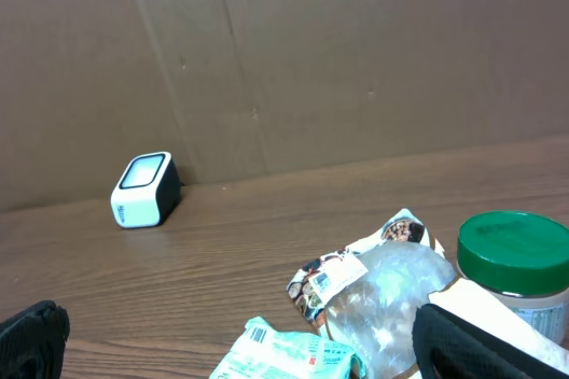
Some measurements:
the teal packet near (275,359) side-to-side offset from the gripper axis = Right 2.1 centimetres.
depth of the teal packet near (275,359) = 27.1 centimetres.
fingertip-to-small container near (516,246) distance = 22.4 centimetres.
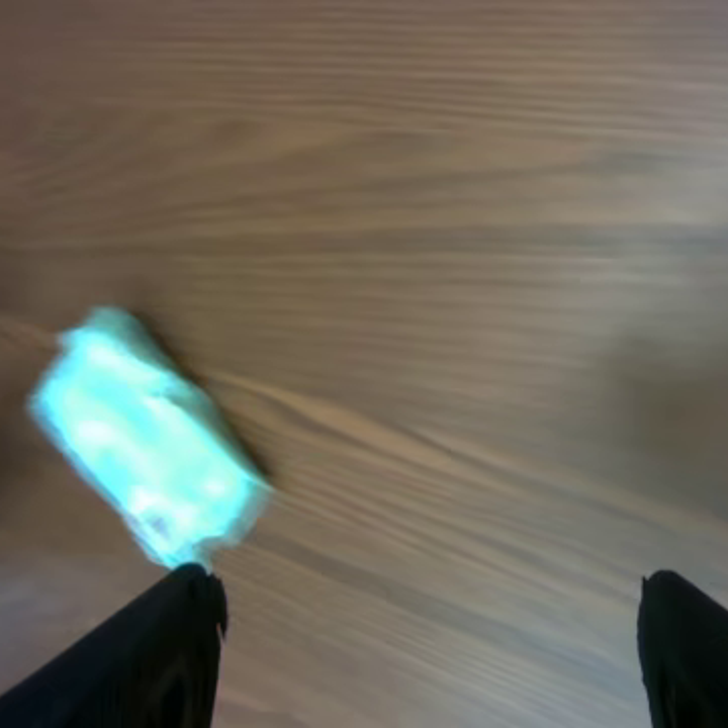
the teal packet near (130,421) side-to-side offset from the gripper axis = Left 15.5 centimetres.
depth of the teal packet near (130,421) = 31.8 centimetres.
